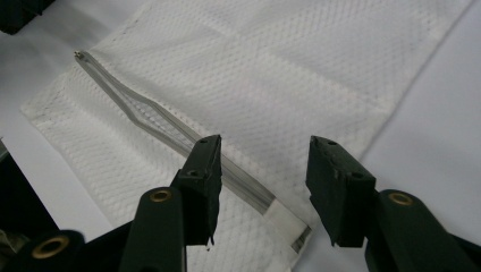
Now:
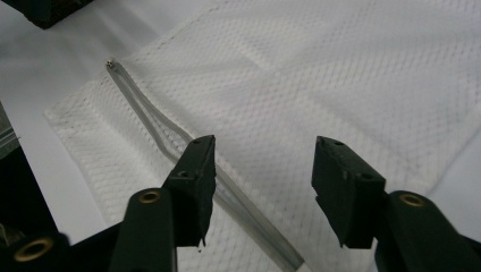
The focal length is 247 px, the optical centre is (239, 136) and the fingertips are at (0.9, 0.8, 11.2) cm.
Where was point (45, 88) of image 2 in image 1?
[19, 88]
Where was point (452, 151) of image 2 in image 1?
[407, 77]
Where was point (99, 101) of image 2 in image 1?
[72, 91]
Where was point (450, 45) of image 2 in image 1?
out of view
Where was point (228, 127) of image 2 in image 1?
[196, 92]
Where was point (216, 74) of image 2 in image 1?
[180, 47]
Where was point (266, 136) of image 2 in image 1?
[233, 95]
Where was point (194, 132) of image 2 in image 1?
[162, 100]
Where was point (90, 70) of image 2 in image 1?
[58, 64]
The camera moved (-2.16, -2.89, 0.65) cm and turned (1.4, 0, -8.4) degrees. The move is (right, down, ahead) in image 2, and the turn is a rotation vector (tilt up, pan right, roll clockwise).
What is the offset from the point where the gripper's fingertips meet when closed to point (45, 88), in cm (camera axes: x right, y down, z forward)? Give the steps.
Same point in image 1: (19, 88)
Lens distortion: small
Corrected for the turn = (19, 88) rotated by (-1.4, 0, 8.4) degrees = (29, 63)
Shift in y = 63 − 88 = -25 px
Pixels from centre = 63 − 136 = -73 px
Depth = (focal length × move down − pixels from centre × move ahead) / shift = (247 × (-2.89) − (-73) × 0.65) / (-25) = (-713.83 − (-47.45)) / (-25) = -666.38 / (-25) = 26.7 cm
Right of the camera ≈ -21.2 cm
Down from the camera ≈ -5.2 cm
Offset = (right, down, depth) − fingertips = (-21.2, -5.2, 26.7) − (0.9, 0.8, 11.2) = (-22.1, -6.0, 15.5) cm
Would closing now pinch that exact spot? no
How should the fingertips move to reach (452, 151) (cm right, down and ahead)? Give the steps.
Same point in image 1: (407, 77)
Lens distortion: small
Corrected for the turn = (407, 77) rotated by (-1.4, 0, 8.4) degrees = (413, 108)
Shift in y = 108 − 151 = -43 px
Pixels from centre = 108 − 136 = -28 px
Depth = (focal length × move down − pixels from centre × move ahead) / shift = (247 × (-2.89) − (-28) × 0.65) / (-43) = (-713.83 − (-18.2)) / (-43) = -695.63 / (-43) = 16.2 cm
Right of the camera = (x − centre x) × depth / focal length = (452 − 239) × 16.2 / 247 = 14.0 cm
Down from the camera = (y − centre y) × depth / focal length = (151 − 136) × 16.2 / 247 = 1.0 cm
Offset = (right, down, depth) − fingertips = (14.0, 1.0, 16.2) − (0.9, 0.8, 11.2) = (13.1, 0.2, 5.0) cm
Would closing now pinch that exact spot? no
